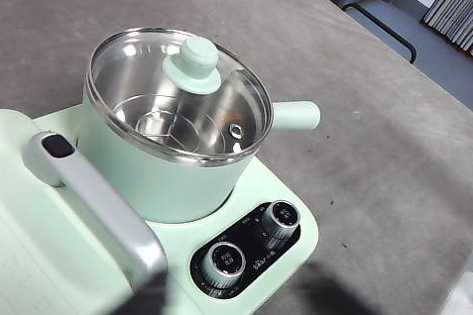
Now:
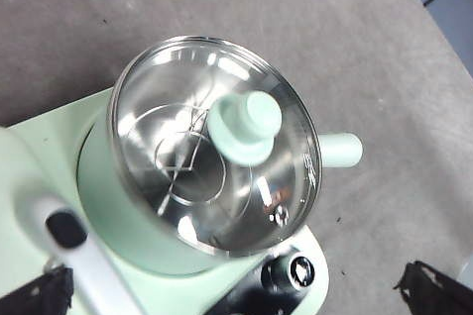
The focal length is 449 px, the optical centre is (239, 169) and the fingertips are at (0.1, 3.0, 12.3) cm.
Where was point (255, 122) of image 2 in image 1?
[196, 52]
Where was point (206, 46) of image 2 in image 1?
[156, 37]
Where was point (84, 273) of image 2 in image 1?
[73, 175]
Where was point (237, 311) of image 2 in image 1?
[226, 240]
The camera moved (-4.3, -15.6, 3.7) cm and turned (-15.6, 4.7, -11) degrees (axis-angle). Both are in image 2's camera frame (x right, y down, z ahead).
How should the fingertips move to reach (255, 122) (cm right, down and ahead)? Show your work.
Match in image 1: (196, 52)
Lens distortion: small
Without the rotation = (196, 52) rotated by (15.6, -4.7, 11) degrees = (190, -105)
Parallax in y = -105 - 122 = -227 px
Pixels from centre = -105 - 169 = -274 px
Depth = (focal length * move down - pixels from centre * move ahead) / parallax = (449 * (-15.6) - (-274) * 3.7) / (-227) = (-7004.4 - (-1013.8)) / (-227) = -5990.6 / (-227) = 26.4 cm
Right of the camera = (x - centre x) * depth / focal length = (255 - 239) * 26.4 / 449 = 0.9 cm
Down from the camera = (y - centre y) * depth / focal length = (122 - 169) * 26.4 / 449 = -2.8 cm
From the fingertips = (right, down, depth) - fingertips = (0.9, -2.8, 26.4) - (0.1, 3.0, 12.3) = (0.8, -5.8, 14.1) cm
Would the fingertips close on that exact spot? no
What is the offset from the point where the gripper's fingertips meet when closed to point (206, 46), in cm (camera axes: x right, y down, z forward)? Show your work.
Match in image 1: (156, 37)
Lens distortion: small
Without the rotation = (156, 37) rotated by (15.6, -4.7, 11) degrees = (147, -135)
Parallax in y = -135 - 46 = -181 px
Pixels from centre = -135 - 169 = -304 px
Depth = (focal length * move down - pixels from centre * move ahead) / parallax = (449 * (-15.6) - (-304) * 3.7) / (-181) = (-7004.4 - (-1124.8)) / (-181) = -5879.6 / (-181) = 32.5 cm
Right of the camera = (x - centre x) * depth / focal length = (206 - 239) * 32.5 / 449 = -2.4 cm
Down from the camera = (y - centre y) * depth / focal length = (46 - 169) * 32.5 / 449 = -8.9 cm
From the fingertips = (right, down, depth) - fingertips = (-2.4, -8.9, 32.5) - (0.1, 3.0, 12.3) = (-2.5, -11.9, 20.2) cm
Would the fingertips close on that exact spot? no
